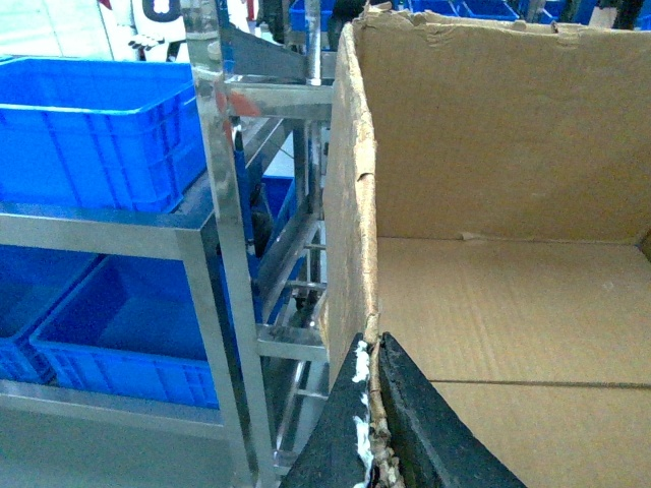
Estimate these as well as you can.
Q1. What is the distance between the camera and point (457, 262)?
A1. 37 centimeters.

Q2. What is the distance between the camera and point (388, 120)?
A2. 29 centimeters.

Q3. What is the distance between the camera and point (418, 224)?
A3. 37 centimeters.

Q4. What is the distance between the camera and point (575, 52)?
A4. 26 centimeters.

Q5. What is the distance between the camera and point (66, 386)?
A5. 94 centimeters.

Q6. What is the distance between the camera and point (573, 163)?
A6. 32 centimeters.

